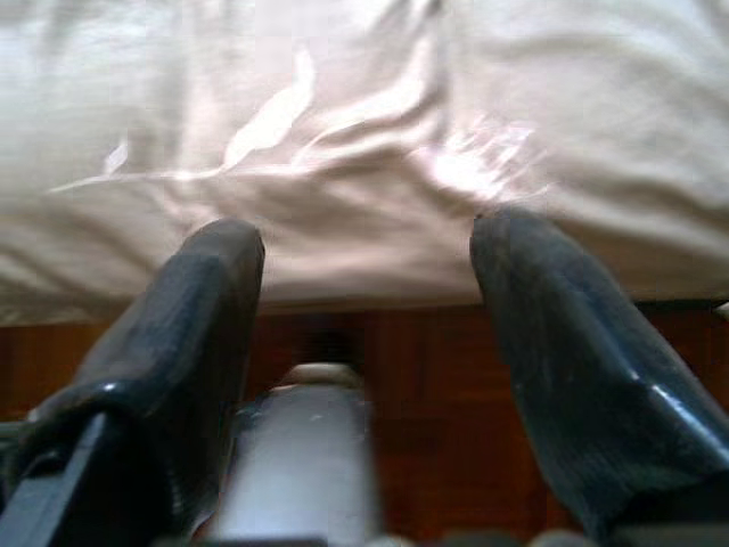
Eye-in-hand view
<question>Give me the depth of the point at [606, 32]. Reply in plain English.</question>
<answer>The point at [606, 32] lies at roughly 26.2cm from the camera.</answer>
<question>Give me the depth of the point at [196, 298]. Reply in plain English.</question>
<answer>The point at [196, 298] lies at roughly 6.4cm from the camera.</answer>
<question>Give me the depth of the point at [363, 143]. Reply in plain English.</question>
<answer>The point at [363, 143] lies at roughly 25.7cm from the camera.</answer>
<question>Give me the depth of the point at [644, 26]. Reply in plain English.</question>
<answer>The point at [644, 26] lies at roughly 26.2cm from the camera.</answer>
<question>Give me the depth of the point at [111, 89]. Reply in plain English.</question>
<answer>The point at [111, 89] lies at roughly 25.4cm from the camera.</answer>
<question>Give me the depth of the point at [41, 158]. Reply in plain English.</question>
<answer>The point at [41, 158] lies at roughly 25.1cm from the camera.</answer>
